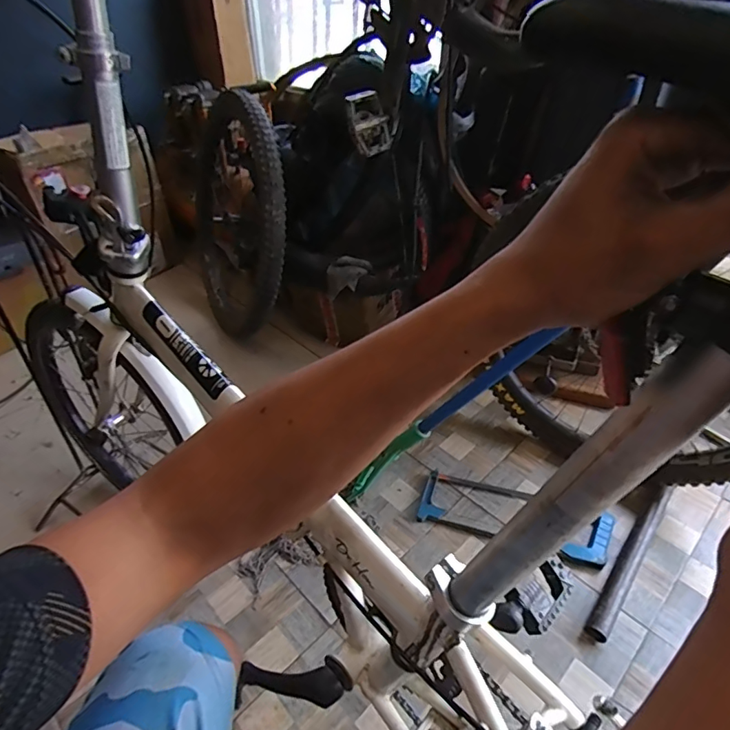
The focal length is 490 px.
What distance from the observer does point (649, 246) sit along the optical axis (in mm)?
175

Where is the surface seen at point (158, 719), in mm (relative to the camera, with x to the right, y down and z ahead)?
(-171, 293, 403)

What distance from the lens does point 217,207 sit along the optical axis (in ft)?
5.266

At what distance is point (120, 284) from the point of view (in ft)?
2.089

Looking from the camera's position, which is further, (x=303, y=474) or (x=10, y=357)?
(x=10, y=357)

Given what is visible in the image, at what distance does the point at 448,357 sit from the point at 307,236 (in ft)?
3.745

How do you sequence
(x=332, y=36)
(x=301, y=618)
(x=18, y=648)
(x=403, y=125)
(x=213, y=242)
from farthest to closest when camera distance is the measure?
(x=332, y=36), (x=213, y=242), (x=403, y=125), (x=301, y=618), (x=18, y=648)

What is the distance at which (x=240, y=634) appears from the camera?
2.759ft

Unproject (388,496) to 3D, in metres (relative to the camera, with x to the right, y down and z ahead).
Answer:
(0.050, 0.287, 1.065)

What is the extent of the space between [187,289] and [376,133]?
1014 millimetres

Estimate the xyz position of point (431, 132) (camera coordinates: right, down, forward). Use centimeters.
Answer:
(15.6, -54.4, 113.9)

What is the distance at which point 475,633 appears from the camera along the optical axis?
43.1cm

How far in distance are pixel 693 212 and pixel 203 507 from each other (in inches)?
10.25

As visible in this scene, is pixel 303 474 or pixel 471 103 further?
pixel 471 103

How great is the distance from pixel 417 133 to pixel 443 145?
6.9 cm

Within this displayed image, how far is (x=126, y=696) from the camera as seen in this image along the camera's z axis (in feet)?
1.357

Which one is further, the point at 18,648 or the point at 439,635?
the point at 439,635

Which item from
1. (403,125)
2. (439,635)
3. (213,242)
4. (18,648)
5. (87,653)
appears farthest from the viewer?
(213,242)

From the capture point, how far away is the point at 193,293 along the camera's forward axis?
1.638 metres

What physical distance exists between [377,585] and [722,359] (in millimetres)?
359

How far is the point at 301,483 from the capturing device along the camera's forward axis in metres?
0.266

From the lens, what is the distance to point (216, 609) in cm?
87.0

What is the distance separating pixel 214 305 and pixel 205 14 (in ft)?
3.390
